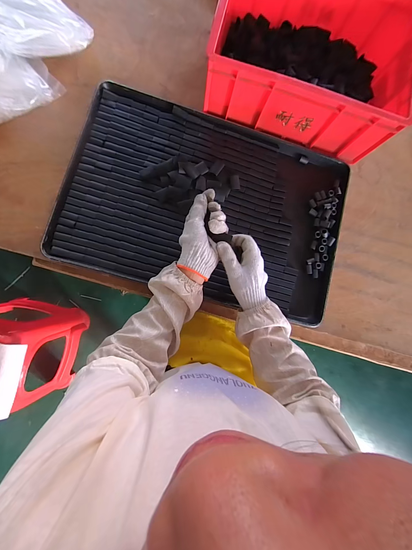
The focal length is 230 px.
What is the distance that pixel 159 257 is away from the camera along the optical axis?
1.605ft

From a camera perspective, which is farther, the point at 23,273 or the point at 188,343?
the point at 23,273

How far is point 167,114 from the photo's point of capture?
1.715 ft

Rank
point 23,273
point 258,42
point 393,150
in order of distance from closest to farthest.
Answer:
1. point 258,42
2. point 393,150
3. point 23,273

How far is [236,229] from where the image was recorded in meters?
0.52

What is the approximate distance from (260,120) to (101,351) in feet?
1.86

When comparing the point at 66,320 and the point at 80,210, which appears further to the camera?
the point at 66,320

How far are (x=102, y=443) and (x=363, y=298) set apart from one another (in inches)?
23.65

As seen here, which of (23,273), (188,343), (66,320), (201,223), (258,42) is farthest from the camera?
(23,273)

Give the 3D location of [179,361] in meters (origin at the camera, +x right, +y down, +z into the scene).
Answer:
(-0.051, 0.162, 0.440)

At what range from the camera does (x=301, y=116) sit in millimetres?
492

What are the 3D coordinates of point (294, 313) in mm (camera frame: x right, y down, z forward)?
(195, 84, 516)

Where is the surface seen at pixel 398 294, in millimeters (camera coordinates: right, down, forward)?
(481, 49, 583)

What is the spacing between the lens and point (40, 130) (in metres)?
0.51

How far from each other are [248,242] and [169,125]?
340 mm

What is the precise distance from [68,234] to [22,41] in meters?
0.39

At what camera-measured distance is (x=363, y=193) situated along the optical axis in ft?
1.94

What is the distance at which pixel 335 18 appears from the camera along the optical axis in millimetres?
551

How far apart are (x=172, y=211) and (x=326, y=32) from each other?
59.5 centimetres

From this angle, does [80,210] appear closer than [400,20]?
Yes

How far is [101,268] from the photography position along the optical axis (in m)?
0.47

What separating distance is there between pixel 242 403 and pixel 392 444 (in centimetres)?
174.2

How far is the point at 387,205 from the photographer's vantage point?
613 mm
